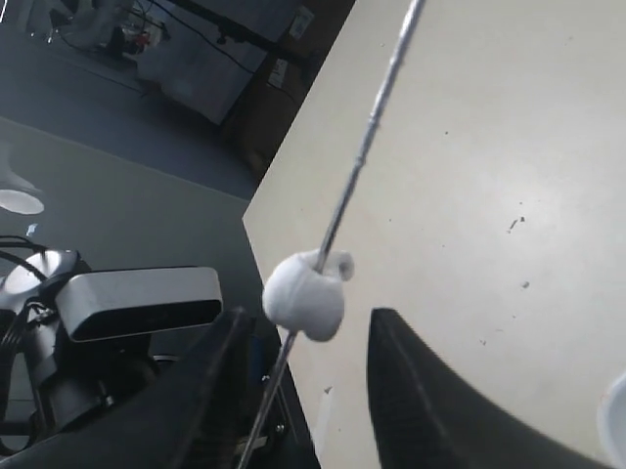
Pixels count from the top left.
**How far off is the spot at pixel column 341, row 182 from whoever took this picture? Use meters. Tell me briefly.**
0.63 meters or so.

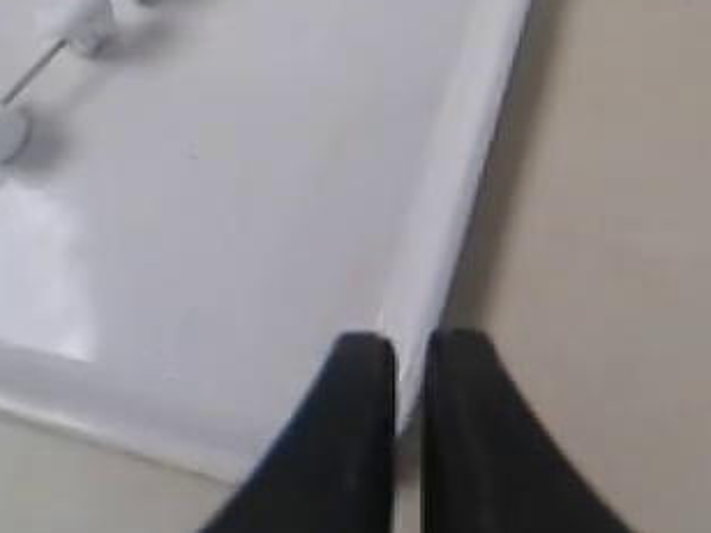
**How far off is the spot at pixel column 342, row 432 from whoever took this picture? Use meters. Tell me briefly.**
0.10 meters or so.

